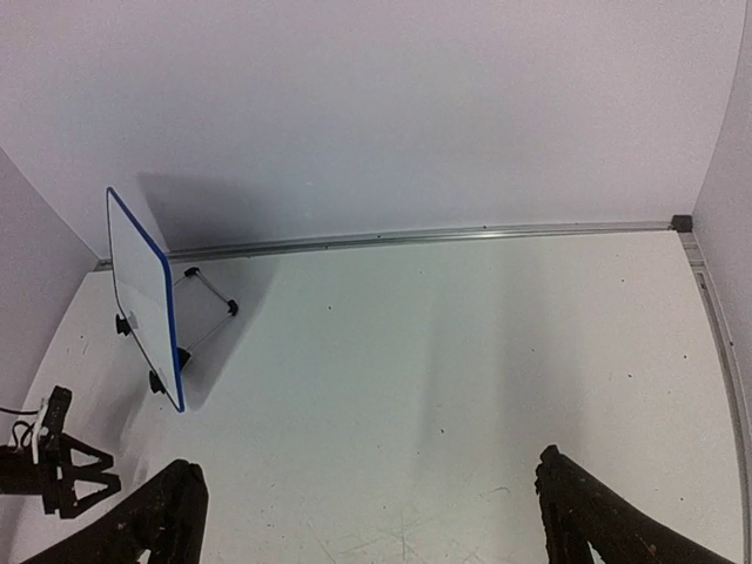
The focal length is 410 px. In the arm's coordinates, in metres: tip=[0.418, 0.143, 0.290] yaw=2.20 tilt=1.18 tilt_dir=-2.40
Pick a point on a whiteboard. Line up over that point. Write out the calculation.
Whiteboard: pixel (142, 276)
Spot straight below the gripper: (458, 542)
Error right in the image ≈ -0.310 m
Error up in the image ≈ 0.259 m
Image right, in the arm's axes = (cos(yaw), sin(yaw)) = (cos(2.20), sin(2.20)) = (-0.589, 0.808)
Image up, in the arm's axes = (-sin(yaw), cos(yaw)) = (-0.808, -0.589)
Move = error right × image right + error up × image up = -0.310 × (-0.589, 0.808) + 0.259 × (-0.808, -0.589) = (-0.027, -0.403) m
Goal = tip + move = (0.418, 0.143) + (-0.027, -0.403) = (0.391, -0.260) m
Distance to move = √((-0.027)² + (-0.403)²) = 0.404 m
Lined up before the move (within 0.02 m)? 0.404 ≥ 0.02, so no
